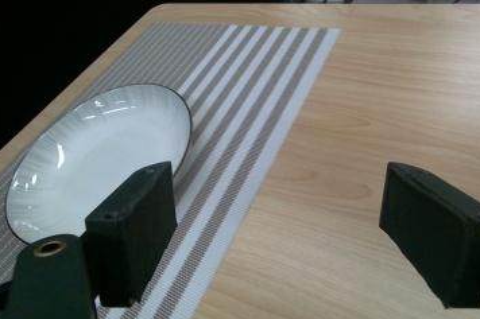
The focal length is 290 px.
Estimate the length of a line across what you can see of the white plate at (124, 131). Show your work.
Real size: about 17.7 cm
Opposite edges: (7, 218), (183, 100)
Size in pixels = sqrt((183 - 7)^2 + (218 - 100)^2) = 212 px
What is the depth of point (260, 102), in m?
0.29
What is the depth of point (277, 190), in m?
0.23
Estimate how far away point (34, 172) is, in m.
0.28
